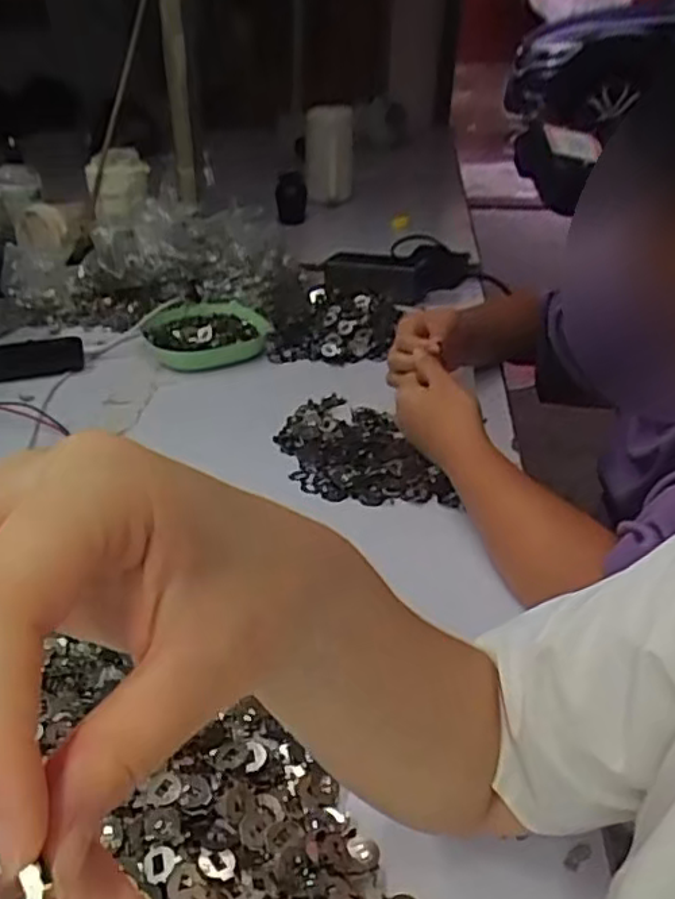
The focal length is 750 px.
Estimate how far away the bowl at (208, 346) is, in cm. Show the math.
Edge pixels: (143, 335), (270, 325)
Physical size ≈ 15.0 cm
Apparent size = √((270 - 143)² + (335 - 325)²) = 127 px
Distance = focal length × physical size / apparent size = 750 × 15.0 / 127 = 88.6 cm
